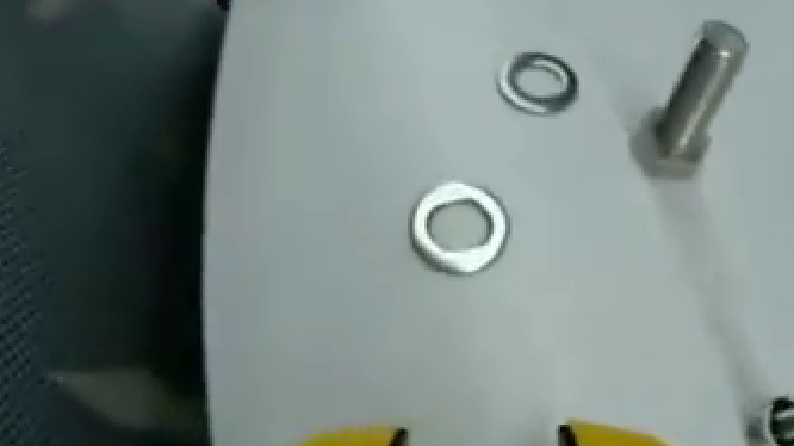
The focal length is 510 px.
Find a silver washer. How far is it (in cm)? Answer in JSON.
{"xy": [470, 261], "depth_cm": 17.9}
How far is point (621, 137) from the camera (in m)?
0.209
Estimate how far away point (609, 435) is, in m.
0.097
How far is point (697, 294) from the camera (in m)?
0.173
